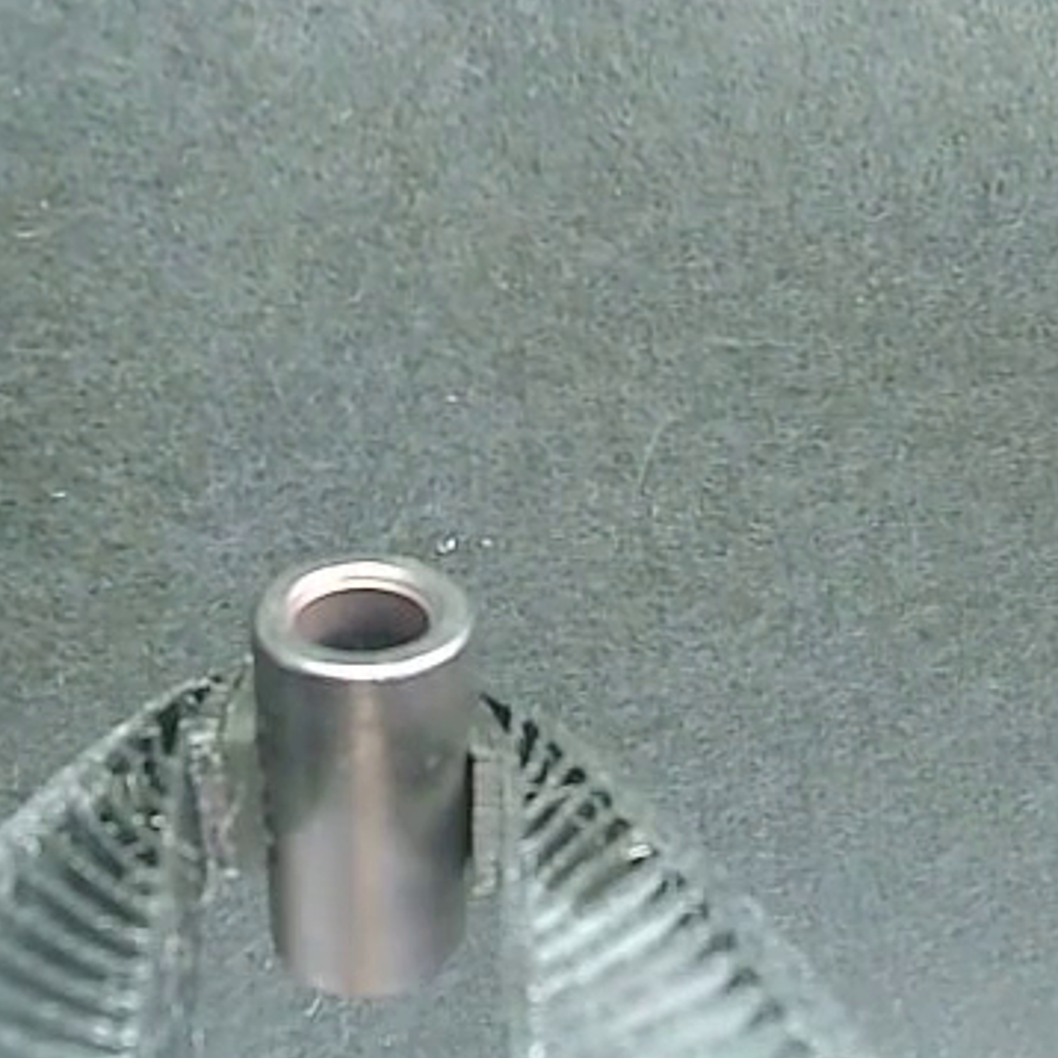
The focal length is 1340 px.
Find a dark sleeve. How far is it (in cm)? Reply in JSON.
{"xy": [359, 811], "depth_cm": 11.4}
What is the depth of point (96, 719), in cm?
17.1
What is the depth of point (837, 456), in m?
0.199
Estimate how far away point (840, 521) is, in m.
0.199
